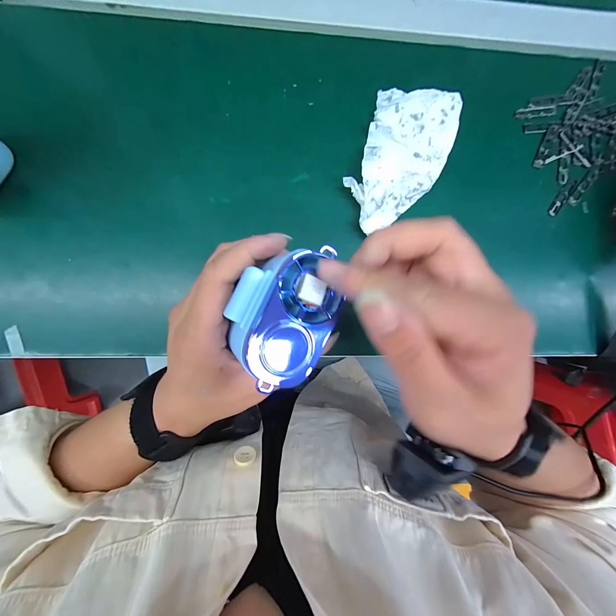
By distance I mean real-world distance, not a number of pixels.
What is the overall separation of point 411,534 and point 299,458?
0.081 m

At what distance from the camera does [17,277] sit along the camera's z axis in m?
0.220

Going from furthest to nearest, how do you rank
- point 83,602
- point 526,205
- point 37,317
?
1. point 526,205
2. point 37,317
3. point 83,602

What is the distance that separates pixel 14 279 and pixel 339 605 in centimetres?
32.3

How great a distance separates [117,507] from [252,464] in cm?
7.8

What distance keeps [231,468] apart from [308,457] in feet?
0.177

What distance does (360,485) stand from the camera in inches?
6.70

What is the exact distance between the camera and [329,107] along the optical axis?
0.805 feet

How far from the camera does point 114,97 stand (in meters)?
0.230

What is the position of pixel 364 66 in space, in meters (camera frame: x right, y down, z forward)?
(0.053, -0.228, 0.252)

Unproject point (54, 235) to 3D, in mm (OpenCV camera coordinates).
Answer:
(-213, -61, 224)

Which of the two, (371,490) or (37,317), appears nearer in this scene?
(371,490)

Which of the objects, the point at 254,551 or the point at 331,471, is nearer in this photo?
the point at 254,551

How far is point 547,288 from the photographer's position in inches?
10.37

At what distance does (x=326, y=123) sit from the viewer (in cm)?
24.7

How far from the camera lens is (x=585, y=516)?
0.206m

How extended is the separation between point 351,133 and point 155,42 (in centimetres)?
18.7

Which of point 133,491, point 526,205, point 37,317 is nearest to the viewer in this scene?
point 133,491

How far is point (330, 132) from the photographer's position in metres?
0.248

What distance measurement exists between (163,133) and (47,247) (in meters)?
0.137

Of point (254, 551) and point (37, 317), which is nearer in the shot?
point (254, 551)

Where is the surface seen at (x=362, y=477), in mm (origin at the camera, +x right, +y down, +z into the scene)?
(36, 112, 176)

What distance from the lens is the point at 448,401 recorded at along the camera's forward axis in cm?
11.3
